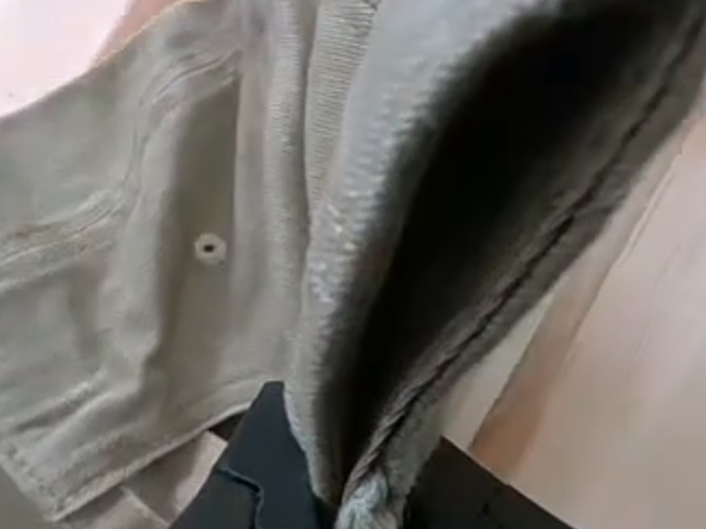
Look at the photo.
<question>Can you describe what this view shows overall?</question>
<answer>A close-up of soft, stitched cloth fills much of the view, with one part folded into a dark hollow and pinched at the bottom between dark gripper jaws. Behind it is a pale, pinkish-brown surface, and the image is somewhat blurry.</answer>
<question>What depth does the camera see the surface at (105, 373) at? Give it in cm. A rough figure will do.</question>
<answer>17</answer>
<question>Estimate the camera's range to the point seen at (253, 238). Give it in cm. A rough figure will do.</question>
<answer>18</answer>
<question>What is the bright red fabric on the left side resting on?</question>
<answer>The fabric on the left isn't bright red; it's a greyish khaki colour.</answer>
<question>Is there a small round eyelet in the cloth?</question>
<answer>Yes, there is a small pale ring with a dark centre on the left part of the cloth.</answer>
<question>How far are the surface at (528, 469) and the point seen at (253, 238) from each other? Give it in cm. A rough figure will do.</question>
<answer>12</answer>
